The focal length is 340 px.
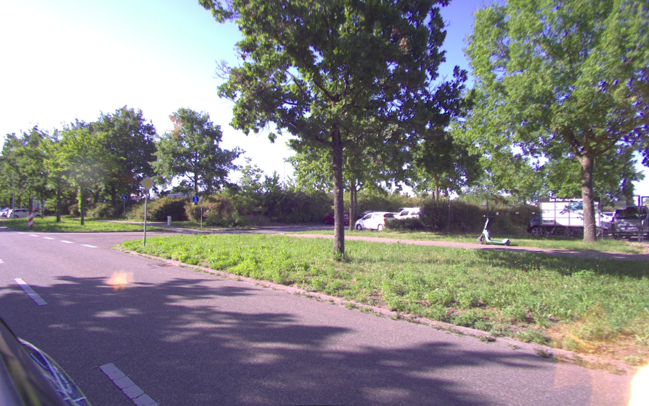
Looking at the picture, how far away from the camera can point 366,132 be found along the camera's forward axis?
382 inches

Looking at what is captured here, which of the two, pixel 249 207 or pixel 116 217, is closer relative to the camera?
pixel 249 207

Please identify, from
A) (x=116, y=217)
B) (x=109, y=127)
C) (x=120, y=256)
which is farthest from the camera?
(x=116, y=217)

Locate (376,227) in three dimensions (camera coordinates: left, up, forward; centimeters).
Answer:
(-440, -192, 2618)

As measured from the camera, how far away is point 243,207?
36.7 meters

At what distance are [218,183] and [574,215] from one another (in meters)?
27.7

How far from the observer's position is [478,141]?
14.3m

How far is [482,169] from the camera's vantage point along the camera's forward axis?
1915 centimetres

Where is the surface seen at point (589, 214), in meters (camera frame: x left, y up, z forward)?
(-11.04, -0.50, 13.82)

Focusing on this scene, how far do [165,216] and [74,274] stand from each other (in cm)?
3127

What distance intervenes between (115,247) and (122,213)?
32.0m

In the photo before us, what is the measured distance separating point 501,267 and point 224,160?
26.8 meters

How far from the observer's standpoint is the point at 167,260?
10.6 m

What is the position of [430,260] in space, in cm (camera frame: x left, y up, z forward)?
(-327, -167, 997)

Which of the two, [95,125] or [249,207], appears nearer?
[249,207]

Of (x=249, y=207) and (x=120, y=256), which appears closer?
(x=120, y=256)

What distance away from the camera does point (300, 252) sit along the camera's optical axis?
11013 mm

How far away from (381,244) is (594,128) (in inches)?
318

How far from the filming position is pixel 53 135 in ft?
107

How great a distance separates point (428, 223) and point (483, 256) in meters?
10.9

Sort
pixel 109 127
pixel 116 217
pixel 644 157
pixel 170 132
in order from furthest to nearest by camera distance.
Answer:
pixel 116 217 > pixel 109 127 > pixel 170 132 > pixel 644 157

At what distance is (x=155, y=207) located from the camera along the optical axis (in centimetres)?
3773

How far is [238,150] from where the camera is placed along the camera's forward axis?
35057 mm
